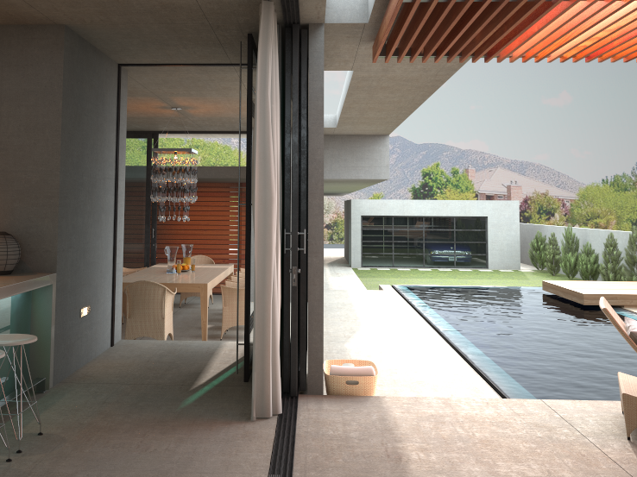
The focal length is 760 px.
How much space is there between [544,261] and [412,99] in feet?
70.3

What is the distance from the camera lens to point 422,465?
4617 millimetres

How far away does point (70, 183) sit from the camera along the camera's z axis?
6401 mm

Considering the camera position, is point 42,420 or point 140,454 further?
point 42,420

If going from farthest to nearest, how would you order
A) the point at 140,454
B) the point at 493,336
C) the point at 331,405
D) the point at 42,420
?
the point at 493,336, the point at 331,405, the point at 42,420, the point at 140,454

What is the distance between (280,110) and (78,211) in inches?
81.2

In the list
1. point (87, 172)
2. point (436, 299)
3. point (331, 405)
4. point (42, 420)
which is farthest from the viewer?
point (436, 299)

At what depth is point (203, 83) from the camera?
29.9 feet

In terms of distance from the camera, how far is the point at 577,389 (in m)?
7.97

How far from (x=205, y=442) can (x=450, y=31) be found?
358 centimetres

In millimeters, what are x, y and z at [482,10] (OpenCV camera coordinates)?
(1089, -1508, 4984)

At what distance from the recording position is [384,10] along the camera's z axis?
5.70 meters

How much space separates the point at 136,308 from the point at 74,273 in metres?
2.58

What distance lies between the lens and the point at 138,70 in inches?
323

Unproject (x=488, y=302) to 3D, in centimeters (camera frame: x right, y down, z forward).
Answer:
(321, 118, 1497)

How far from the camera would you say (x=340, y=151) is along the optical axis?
1577 centimetres

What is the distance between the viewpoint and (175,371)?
6.86 metres

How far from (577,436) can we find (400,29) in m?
3.01

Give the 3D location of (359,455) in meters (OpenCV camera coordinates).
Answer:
(0.24, 1.27, 4.77)

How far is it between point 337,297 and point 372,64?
805cm

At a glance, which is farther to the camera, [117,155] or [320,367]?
[117,155]

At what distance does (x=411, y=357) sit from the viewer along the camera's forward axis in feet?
30.8

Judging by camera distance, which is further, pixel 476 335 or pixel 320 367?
pixel 476 335
